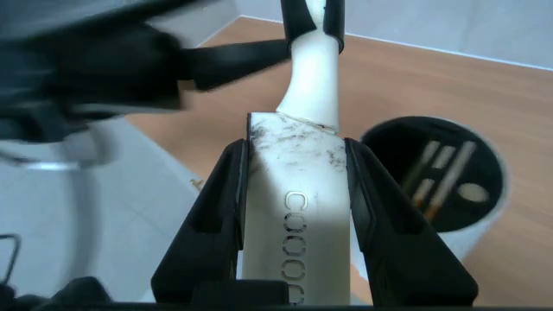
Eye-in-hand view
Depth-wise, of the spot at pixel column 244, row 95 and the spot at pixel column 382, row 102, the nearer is the spot at pixel column 382, row 102.
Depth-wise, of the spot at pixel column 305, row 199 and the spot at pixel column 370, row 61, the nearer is the spot at pixel column 305, row 199.
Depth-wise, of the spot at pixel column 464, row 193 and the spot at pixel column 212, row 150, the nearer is the spot at pixel column 464, row 193.
